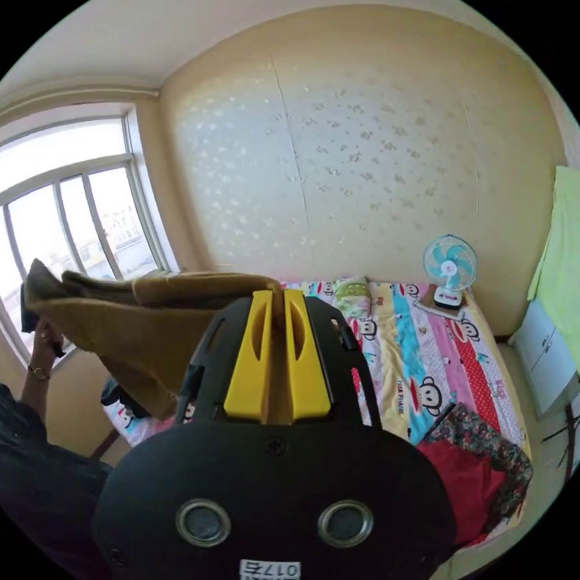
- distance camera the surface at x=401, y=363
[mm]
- Around 877 mm
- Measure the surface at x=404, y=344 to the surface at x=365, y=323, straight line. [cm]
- Around 28.2 cm
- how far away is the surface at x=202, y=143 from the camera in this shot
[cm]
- Around 136.5 cm
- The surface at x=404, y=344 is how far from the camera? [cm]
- Around 98.5 cm
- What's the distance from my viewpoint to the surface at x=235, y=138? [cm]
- Around 129.1 cm
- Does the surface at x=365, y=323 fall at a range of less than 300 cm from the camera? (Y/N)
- Y
